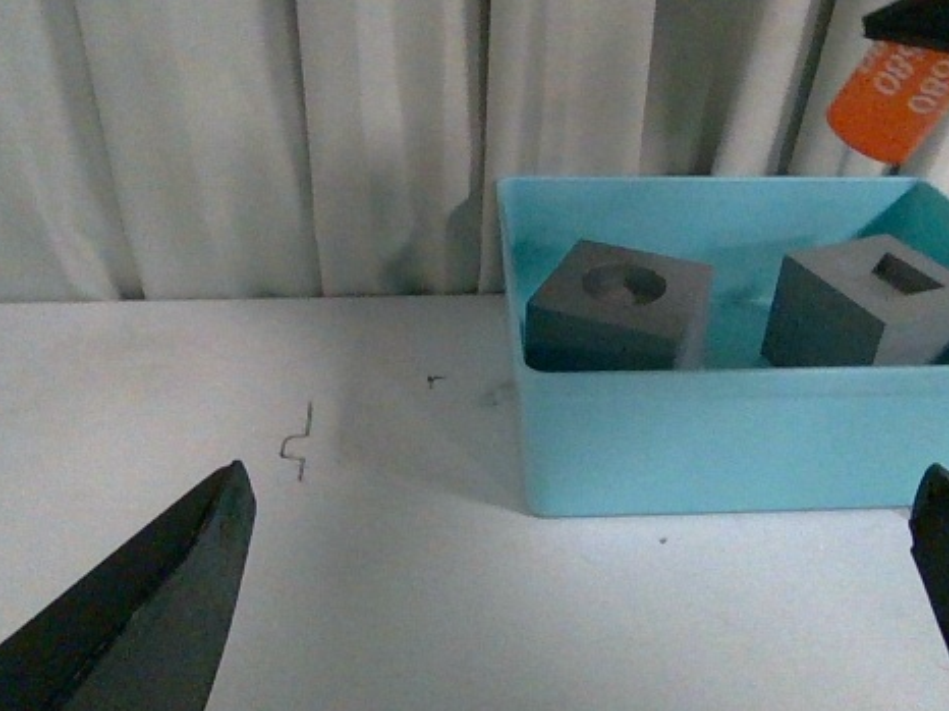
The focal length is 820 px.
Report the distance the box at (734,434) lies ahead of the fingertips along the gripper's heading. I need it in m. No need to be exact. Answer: 0.24
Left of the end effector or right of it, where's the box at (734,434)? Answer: right
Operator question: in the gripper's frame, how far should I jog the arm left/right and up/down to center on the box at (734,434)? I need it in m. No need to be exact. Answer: 0.11 right, then 0.19 down
